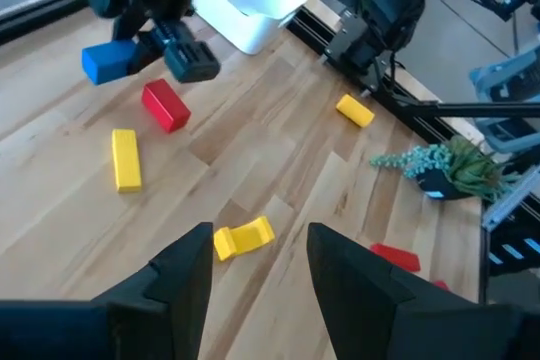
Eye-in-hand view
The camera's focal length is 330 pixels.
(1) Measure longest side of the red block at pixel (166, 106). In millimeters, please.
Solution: 65 mm
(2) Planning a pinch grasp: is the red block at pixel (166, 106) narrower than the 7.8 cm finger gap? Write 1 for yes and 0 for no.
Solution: 1
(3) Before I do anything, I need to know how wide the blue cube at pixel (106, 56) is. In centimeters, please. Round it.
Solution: 5 cm
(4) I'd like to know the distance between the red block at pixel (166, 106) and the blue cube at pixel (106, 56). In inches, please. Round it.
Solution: 3 in
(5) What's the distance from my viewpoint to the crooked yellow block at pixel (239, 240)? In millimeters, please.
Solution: 368 mm
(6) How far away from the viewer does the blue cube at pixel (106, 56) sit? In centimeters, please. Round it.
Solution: 35 cm
